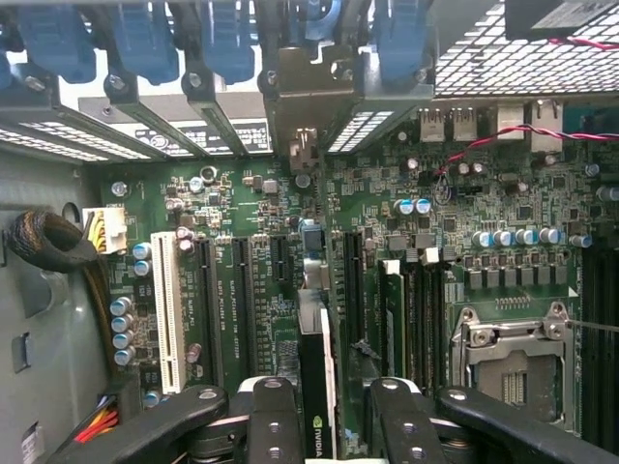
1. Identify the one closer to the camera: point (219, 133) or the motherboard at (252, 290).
Point (219, 133)
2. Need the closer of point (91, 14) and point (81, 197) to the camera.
Point (91, 14)
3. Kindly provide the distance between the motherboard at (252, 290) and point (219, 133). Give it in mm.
~96 millimetres
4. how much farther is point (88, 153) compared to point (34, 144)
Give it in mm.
~25 millimetres
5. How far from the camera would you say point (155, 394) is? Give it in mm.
~209 millimetres
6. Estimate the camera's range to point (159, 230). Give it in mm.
~209 millimetres
